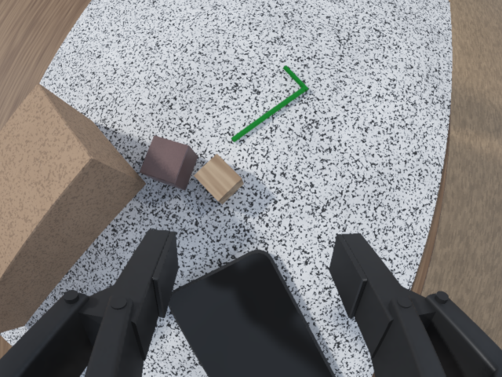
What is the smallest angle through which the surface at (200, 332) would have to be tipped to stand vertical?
90°
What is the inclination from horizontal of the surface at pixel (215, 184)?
0°
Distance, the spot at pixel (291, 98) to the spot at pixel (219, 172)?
77 mm
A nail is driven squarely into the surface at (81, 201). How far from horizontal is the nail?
0°
